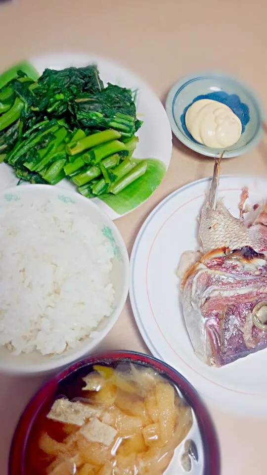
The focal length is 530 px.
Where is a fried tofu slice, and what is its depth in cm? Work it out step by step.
Pixel: (72, 411)
Edge pixels: (49, 411), (101, 412)
Apparent size = √((101 - 49)² + (412 - 411)²) = 52 px
True size ≈ 3.7 cm
Distance = focal length · true size / apparent size = 530 · 3.7 / 52 = 37.7 cm
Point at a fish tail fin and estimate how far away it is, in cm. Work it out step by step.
Pixel: (215, 182)
Edge pixels: (211, 208), (222, 152)
Apparent size = √((222 - 211)² + (208 - 152)²) = 57 px
True size ≈ 5.1 cm
Distance = focal length · true size / apparent size = 530 · 5.1 / 57 = 47.4 cm
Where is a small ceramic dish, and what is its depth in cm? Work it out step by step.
Pixel: (223, 95)
Edge pixels: (169, 91), (261, 128)
Apparent size = √((261 - 169)² + (128 - 91)²) = 99 px
True size ≈ 9.8 cm
Distance = focal length · true size / apparent size = 530 · 9.8 / 99 = 52.5 cm
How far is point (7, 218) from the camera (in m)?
0.435
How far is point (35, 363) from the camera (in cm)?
39.9
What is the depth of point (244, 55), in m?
0.592
